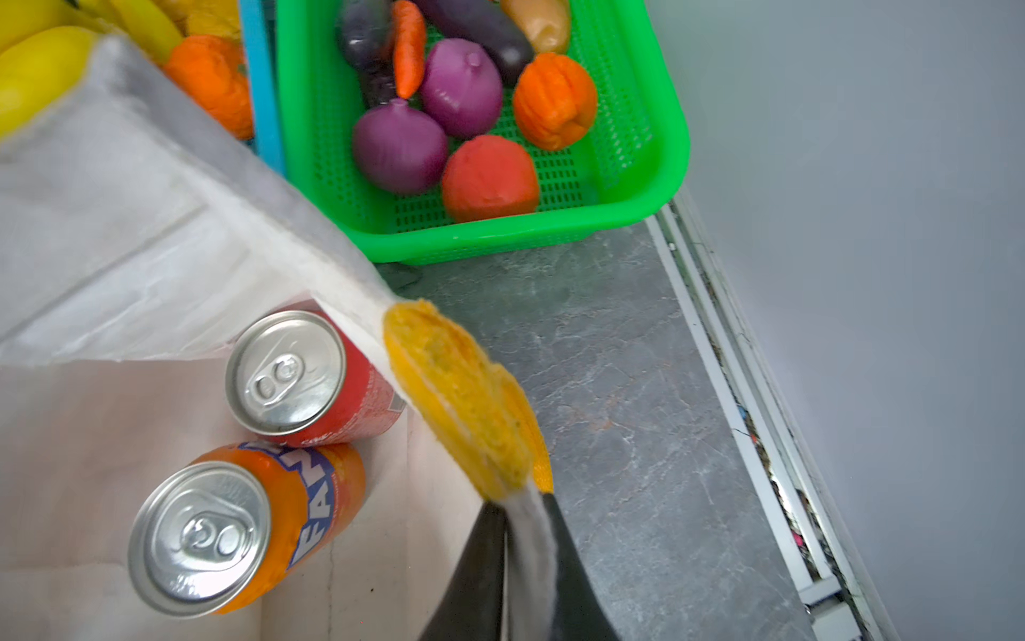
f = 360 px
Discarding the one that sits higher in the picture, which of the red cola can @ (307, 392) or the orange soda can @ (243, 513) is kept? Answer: the orange soda can
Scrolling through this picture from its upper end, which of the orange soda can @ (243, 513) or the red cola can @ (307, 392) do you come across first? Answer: the red cola can
